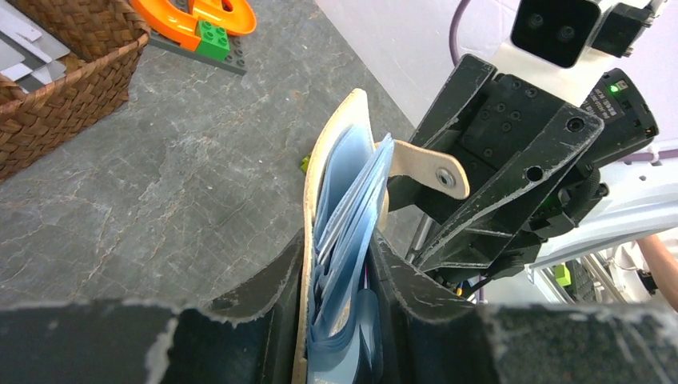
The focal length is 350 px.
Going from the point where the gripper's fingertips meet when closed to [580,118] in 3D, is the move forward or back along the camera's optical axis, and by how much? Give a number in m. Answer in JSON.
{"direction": "forward", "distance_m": 0.027}

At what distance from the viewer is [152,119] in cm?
30.9

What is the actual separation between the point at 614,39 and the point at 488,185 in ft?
0.337

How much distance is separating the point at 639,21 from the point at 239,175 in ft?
1.036

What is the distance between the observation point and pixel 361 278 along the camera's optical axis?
0.391 feet

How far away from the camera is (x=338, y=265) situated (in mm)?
115

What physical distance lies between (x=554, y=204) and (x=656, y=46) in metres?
0.439

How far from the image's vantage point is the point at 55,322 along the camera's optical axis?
0.033 m

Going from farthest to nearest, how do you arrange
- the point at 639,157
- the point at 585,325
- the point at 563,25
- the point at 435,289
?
1. the point at 639,157
2. the point at 563,25
3. the point at 435,289
4. the point at 585,325

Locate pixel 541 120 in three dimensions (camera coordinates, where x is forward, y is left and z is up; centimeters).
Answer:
(19.5, -11.2, 4.1)

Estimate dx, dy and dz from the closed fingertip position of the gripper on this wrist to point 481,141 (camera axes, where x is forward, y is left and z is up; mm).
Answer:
(63, -86, 50)

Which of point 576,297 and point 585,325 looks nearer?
point 585,325

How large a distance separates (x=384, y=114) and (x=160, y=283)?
478mm

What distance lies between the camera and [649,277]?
1.122 metres

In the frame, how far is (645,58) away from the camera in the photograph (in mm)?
533

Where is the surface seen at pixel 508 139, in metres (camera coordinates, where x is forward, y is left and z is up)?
(0.205, -0.097, 0.032)

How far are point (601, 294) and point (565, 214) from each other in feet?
3.622

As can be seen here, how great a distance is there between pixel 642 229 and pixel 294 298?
17.87 inches

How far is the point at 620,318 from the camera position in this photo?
0.032m

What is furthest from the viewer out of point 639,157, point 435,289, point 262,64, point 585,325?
point 262,64

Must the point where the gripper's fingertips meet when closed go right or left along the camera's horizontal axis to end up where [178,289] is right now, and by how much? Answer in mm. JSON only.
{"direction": "left", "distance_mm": 123}

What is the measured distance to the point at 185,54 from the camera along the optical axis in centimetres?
36.7

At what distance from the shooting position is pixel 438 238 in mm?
163

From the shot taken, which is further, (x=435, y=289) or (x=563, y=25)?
(x=563, y=25)

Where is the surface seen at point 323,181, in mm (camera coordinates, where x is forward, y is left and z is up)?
(121, 7, 4)

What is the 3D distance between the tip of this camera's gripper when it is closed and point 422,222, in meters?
0.413

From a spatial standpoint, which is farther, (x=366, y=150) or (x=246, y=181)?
(x=246, y=181)
